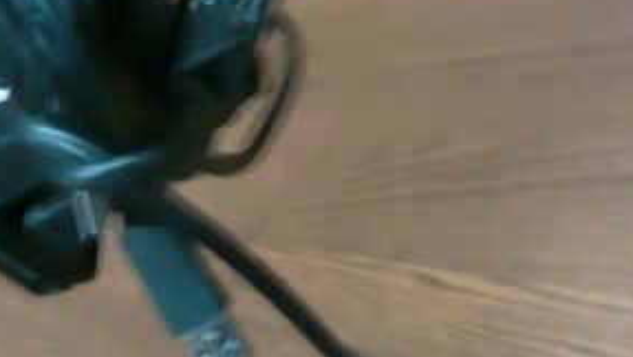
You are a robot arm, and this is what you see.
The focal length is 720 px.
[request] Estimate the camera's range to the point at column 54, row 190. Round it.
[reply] I'd say 0.19 m.
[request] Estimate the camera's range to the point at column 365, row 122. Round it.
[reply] I'd say 0.70 m.
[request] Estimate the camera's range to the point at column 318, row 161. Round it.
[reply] I'd say 0.70 m.
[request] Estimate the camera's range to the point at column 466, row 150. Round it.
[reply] I'd say 0.60 m.
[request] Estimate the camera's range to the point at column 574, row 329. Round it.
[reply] I'd say 0.46 m.
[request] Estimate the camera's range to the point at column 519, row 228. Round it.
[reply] I'd say 0.53 m.
